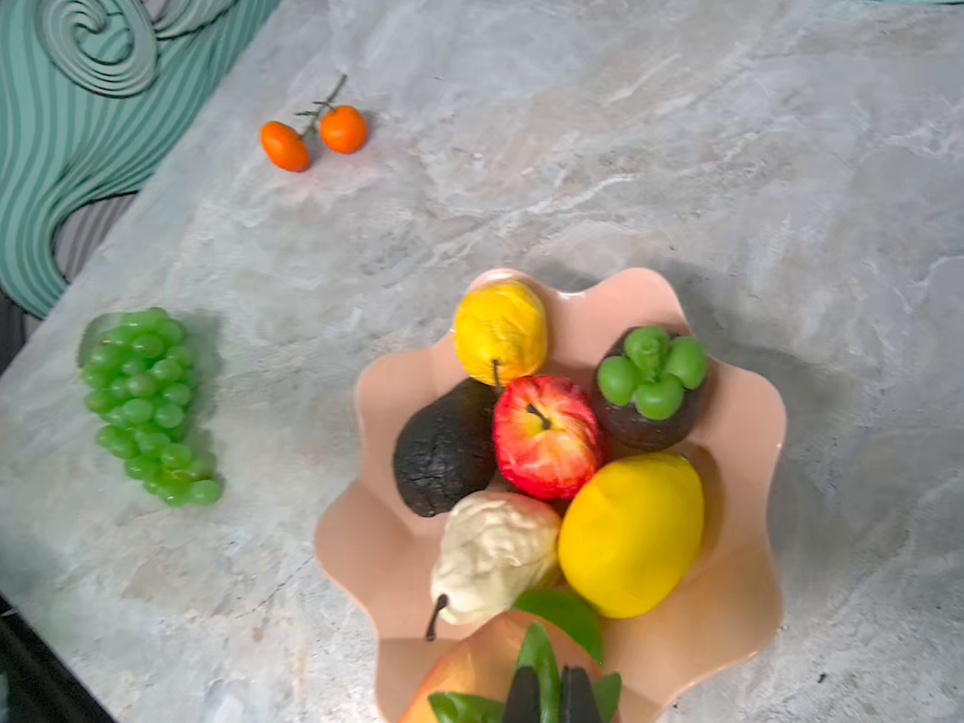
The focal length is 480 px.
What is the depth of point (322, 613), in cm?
32.6
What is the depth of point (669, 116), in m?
0.39
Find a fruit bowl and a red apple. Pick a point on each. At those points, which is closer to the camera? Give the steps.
Fruit bowl: at (712, 626), depth: about 22.4 cm
Red apple: at (550, 449), depth: about 24.8 cm
Compare the depths: 22.4 < 24.8
Closer: fruit bowl
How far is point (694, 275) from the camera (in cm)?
34.2
